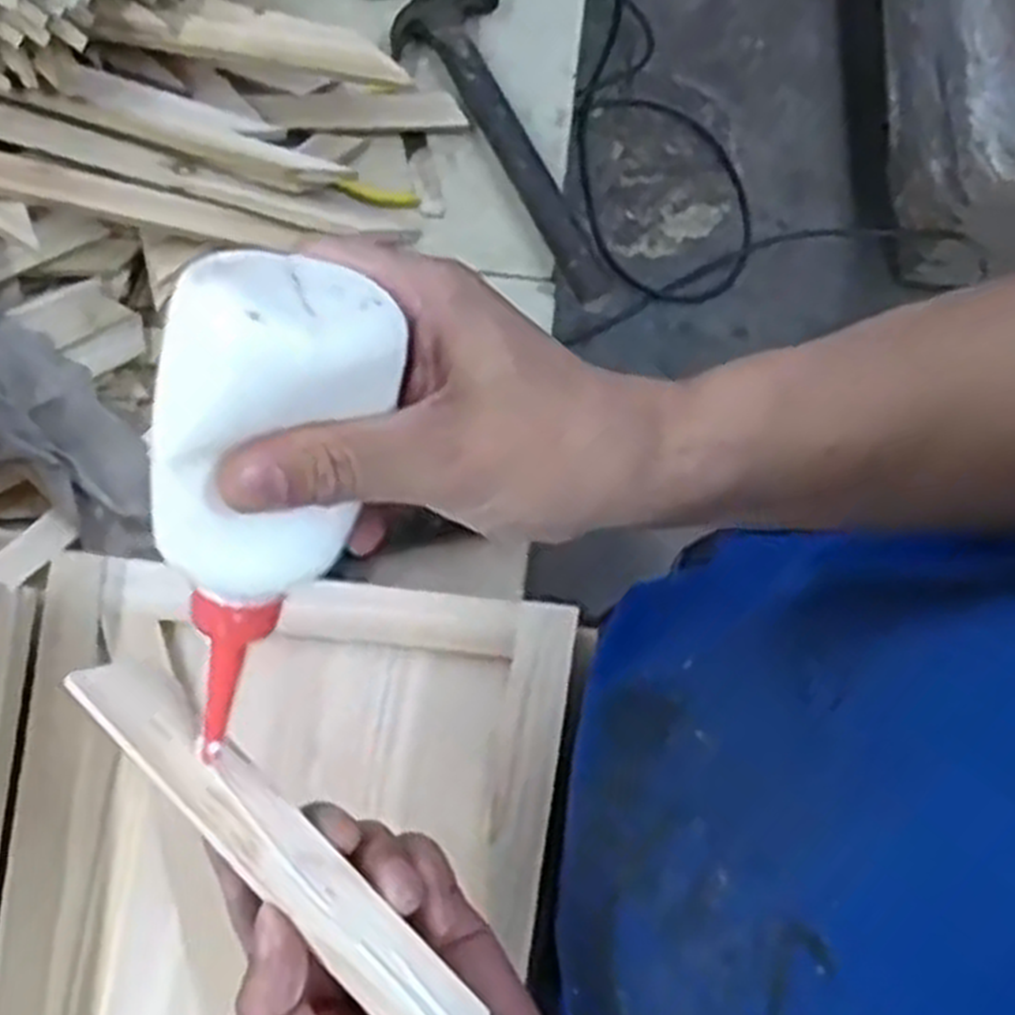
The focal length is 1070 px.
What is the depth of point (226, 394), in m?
0.305
